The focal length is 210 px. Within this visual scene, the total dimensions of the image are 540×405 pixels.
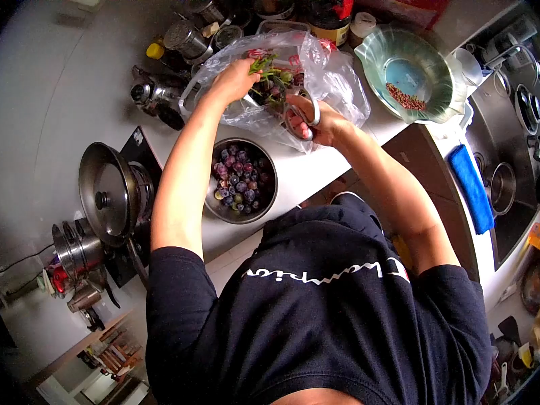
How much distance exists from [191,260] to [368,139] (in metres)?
0.290

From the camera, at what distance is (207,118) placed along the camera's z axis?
26.1 cm

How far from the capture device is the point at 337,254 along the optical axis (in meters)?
0.270

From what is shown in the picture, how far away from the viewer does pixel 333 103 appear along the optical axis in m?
0.330

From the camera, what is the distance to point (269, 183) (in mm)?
467

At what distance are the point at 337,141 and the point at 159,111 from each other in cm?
44.0

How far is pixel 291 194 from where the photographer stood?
1.643 feet

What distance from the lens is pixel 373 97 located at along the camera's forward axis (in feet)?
1.346

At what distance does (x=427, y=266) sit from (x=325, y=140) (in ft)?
0.788

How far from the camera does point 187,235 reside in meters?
0.237

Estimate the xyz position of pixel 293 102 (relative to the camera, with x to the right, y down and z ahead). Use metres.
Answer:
(0.039, -0.165, 0.314)

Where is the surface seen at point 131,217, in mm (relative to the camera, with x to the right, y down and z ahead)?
(-371, 44, 469)

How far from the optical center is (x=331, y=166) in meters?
0.478

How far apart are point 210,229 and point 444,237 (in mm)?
501

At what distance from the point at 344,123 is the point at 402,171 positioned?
0.370 feet

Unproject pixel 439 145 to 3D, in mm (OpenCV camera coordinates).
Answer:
(439, -144, 392)

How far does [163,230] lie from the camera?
22.2 centimetres
